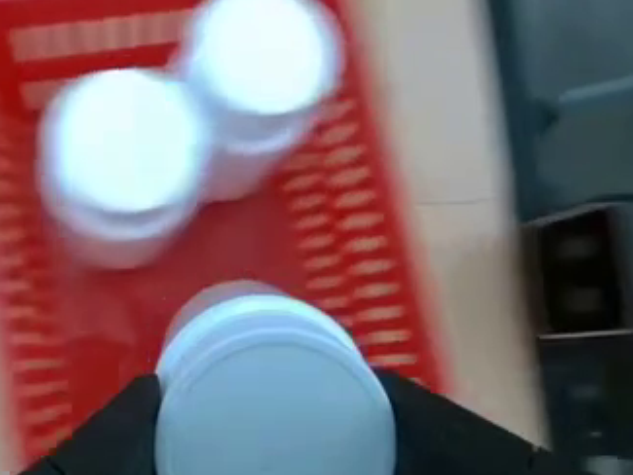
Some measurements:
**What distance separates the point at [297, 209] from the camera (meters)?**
0.232 meters.

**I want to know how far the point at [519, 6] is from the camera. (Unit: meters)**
0.292 meters.

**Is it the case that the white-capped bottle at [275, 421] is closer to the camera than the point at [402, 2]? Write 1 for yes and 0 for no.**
1

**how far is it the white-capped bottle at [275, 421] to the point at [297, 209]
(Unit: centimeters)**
14.9 centimeters.

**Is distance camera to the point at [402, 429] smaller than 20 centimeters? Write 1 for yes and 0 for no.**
1

